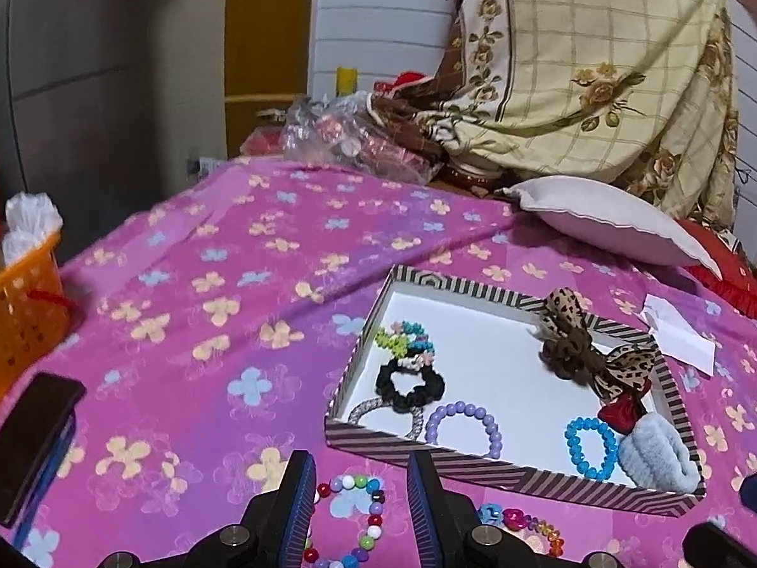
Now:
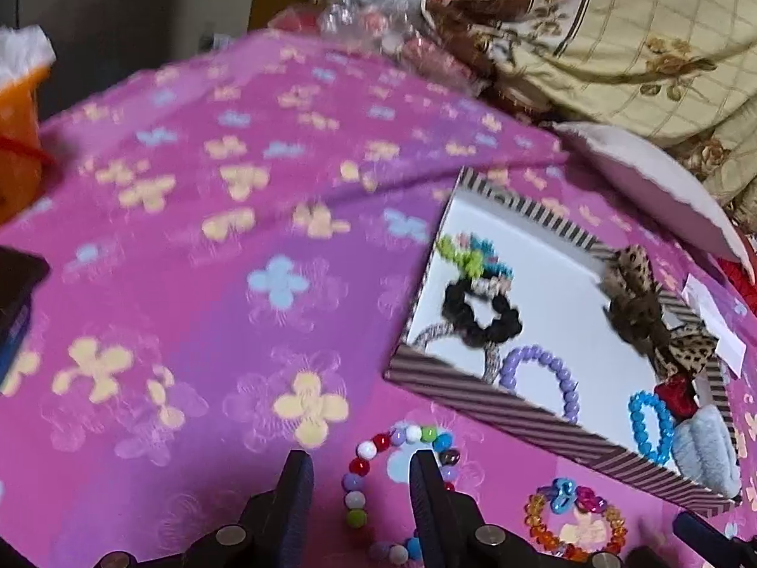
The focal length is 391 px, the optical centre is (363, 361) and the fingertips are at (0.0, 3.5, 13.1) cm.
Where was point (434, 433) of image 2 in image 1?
[364, 480]
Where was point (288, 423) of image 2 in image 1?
[257, 482]
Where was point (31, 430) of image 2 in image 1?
[80, 498]
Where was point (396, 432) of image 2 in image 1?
[334, 481]
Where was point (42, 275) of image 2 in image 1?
[81, 394]
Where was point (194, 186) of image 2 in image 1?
[185, 319]
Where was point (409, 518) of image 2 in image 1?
[346, 543]
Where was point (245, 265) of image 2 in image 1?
[226, 377]
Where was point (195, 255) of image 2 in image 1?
[189, 373]
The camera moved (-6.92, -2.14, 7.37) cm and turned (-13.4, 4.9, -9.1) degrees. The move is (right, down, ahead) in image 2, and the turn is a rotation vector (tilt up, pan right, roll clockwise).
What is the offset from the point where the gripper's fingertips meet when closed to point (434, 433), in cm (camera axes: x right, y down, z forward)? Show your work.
In image 1: (364, 480)
Lens distortion: small
Corrected for the turn = (364, 480) rotated by (13.4, -4.9, 9.1) degrees = (320, 382)
Parallax in x = 320 - 434 = -114 px
Pixels from centre = 320 - 363 = -43 px
Depth = (focal length · move right - pixels from centre · move ahead) / parallax = (391 · (-6.92) - (-43) · 7.37) / (-114) = (-2705.72 - (-316.91)) / (-114) = -2388.81 / (-114) = 21.0 cm
Right of the camera ≈ 3.9 cm
Down from the camera ≈ 4.0 cm
From the fingertips = (right, down, depth) - fingertips = (3.9, 4.0, 21.0) - (0.0, 3.5, 13.1) = (3.9, 0.5, 7.9) cm
Between the fingers? no
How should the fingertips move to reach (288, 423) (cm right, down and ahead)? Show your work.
In image 1: (257, 482)
Lens distortion: too large to triangulate
Depth by eye ≈ 19.6 cm
Right of the camera ≈ -3.9 cm
Down from the camera ≈ 3.2 cm
From the fingertips = (right, down, depth) - fingertips = (-3.9, 3.2, 19.6) - (0.0, 3.5, 13.1) = (-3.9, -0.3, 6.5) cm
Between the fingers? no
